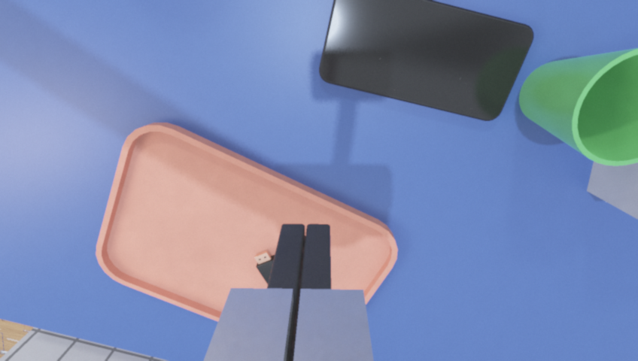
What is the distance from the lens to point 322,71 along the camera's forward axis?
0.251 meters

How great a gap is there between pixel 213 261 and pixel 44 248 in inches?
7.06

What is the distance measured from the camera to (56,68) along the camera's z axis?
0.875ft

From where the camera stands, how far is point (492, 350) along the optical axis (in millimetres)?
366

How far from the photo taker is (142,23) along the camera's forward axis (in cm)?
25.1

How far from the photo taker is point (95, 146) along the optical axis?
0.291 meters

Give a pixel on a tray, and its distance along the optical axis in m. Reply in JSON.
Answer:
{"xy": [219, 222], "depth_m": 0.313}

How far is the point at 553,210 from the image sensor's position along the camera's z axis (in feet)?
0.975

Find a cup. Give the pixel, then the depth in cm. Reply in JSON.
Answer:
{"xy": [600, 109], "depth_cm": 23.7}

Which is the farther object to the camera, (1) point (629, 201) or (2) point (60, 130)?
(2) point (60, 130)

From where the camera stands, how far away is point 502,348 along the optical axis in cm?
36.4

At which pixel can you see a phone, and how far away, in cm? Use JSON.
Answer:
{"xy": [425, 54], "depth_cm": 24.4}

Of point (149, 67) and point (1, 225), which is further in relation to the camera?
point (1, 225)

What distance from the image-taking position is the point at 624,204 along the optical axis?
0.824ft

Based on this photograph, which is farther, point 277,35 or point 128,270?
point 128,270

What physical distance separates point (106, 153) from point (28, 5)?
124 mm

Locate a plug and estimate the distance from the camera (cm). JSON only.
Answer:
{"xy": [264, 264], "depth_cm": 31.7}

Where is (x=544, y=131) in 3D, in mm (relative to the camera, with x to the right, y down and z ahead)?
(189, -41, 270)

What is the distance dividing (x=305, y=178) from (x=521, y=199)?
19.9 cm

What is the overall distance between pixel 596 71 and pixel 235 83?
241 millimetres

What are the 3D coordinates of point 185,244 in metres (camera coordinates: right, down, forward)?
(-0.134, 0.065, 0.324)
